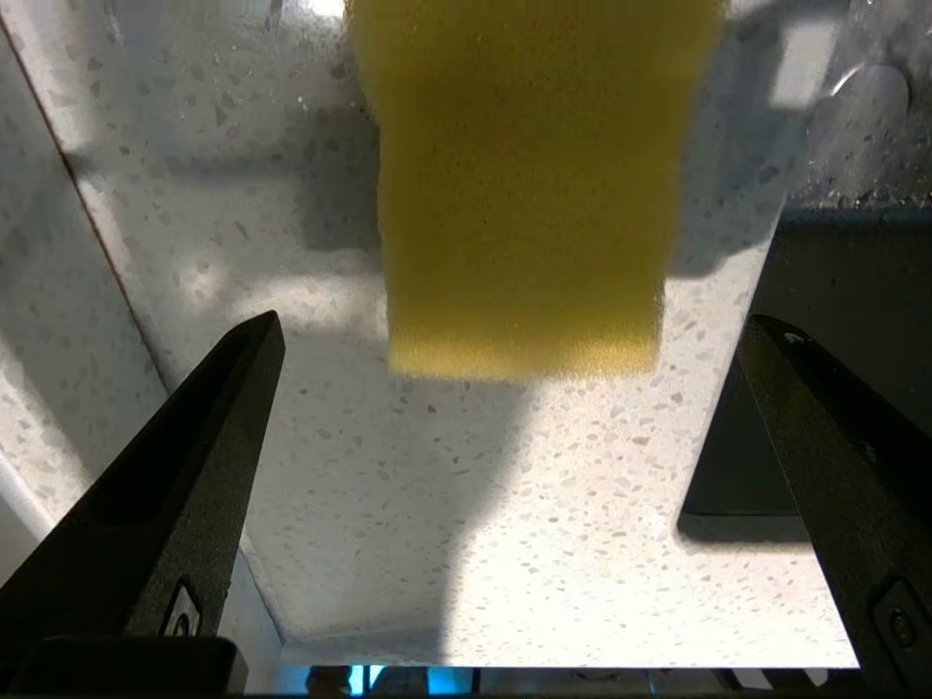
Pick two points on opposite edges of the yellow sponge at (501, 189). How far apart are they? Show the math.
Actual size: about 5.4 cm
Edge pixels: (379, 189), (677, 189)
Size in pixels = 677 - 379 = 298 px
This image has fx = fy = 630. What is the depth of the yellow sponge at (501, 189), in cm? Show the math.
Distance from the camera = focal length * actual size / size in pixels = 630 * 5.4 / 298 = 11.4 cm
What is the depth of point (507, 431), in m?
0.188
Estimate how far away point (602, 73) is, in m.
0.102
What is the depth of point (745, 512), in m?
0.234
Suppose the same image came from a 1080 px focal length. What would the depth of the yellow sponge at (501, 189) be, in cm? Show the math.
Distance from the camera = focal length * actual size / size in pixels = 1080 * 5.4 / 298 = 19.6 cm
